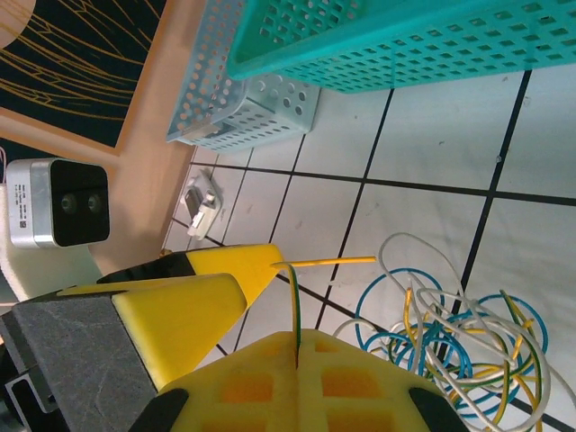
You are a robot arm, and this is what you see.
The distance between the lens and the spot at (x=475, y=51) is 0.183 m.
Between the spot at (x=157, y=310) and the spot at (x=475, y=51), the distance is 0.194 m.
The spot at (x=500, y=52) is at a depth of 0.180 m.
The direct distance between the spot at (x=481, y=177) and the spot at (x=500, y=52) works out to 0.068 m.
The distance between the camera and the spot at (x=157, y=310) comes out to 0.107 m.
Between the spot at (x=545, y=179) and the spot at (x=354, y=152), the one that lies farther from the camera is the spot at (x=354, y=152).
